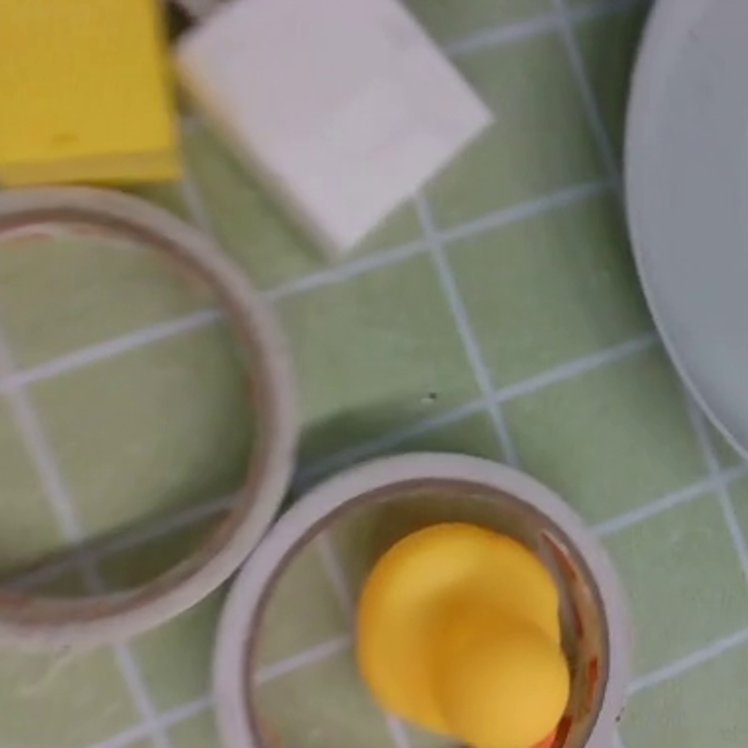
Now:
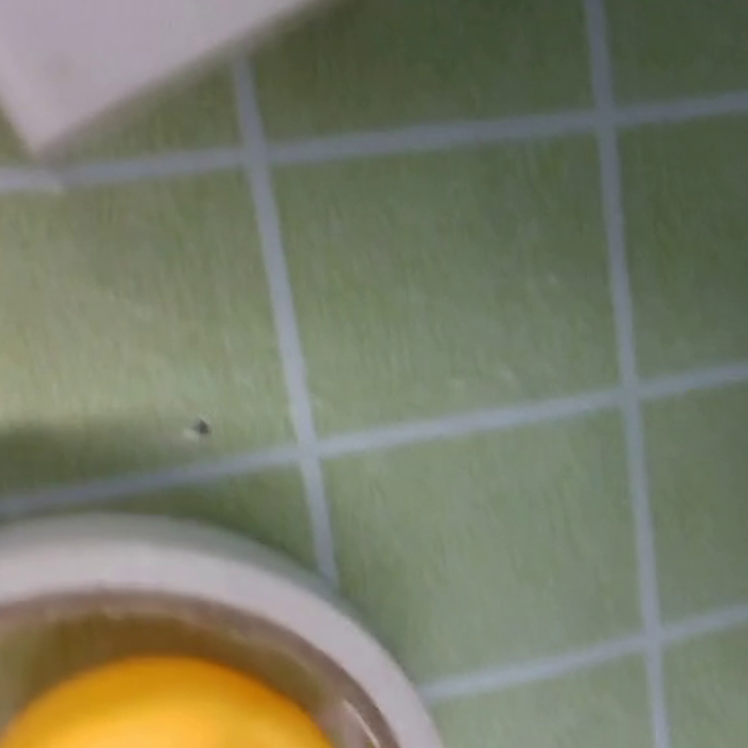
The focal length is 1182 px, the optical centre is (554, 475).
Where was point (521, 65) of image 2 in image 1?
[565, 160]
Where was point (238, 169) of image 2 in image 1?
[426, 250]
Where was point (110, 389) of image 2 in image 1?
[382, 383]
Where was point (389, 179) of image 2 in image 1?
[505, 238]
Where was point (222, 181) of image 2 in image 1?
[419, 259]
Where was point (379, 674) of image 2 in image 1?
[557, 512]
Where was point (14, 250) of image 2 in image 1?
[321, 317]
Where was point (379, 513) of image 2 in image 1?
[536, 429]
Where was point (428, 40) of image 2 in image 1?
[512, 158]
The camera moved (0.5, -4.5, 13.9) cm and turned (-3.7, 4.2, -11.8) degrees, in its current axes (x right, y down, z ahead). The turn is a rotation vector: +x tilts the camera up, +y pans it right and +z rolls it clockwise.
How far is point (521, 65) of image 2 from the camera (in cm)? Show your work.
Same point in image 1: (565, 160)
Lens distortion: small
Corrected for the turn = (565, 160) rotated by (3.7, -4.2, 11.8) degrees = (552, 77)
Shift in x = 552 − 521 = 31 px
Pixels from centre = 552 − 554 = -2 px
Depth = (focal length × move right − pixels from centre × move ahead) ÷ shift = (1182 × 0.5 − (-2) × 13.9) ÷ 31 = (591 − (-27.8)) ÷ 31 = 618.8 ÷ 31 = 20.0 cm
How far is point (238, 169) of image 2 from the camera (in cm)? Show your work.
Same point in image 1: (426, 250)
Lens distortion: small
Corrected for the turn = (426, 250) rotated by (3.7, -4.2, 11.8) degrees = (394, 137)
Shift in x = 394 − 238 = 156 px
Pixels from centre = 394 − 554 = -160 px
Depth = (focal length × move right − pixels from centre × move ahead) ÷ shift = (1182 × 0.5 − (-160) × 13.9) ÷ 156 = (591 − (-2224)) ÷ 156 = 2815 ÷ 156 = 18.0 cm
